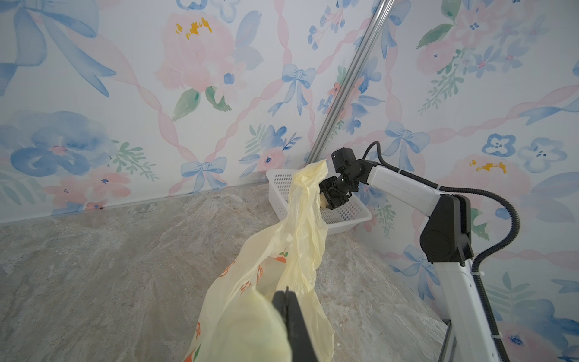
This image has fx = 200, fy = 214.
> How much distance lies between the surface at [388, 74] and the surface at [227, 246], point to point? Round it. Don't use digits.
Seventy-five centimetres
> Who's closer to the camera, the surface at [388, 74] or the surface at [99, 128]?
The surface at [99, 128]
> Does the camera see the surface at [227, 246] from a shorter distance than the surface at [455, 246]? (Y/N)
N
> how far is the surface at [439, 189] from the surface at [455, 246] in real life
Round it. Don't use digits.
Twelve centimetres
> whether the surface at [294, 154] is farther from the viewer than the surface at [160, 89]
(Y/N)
Y
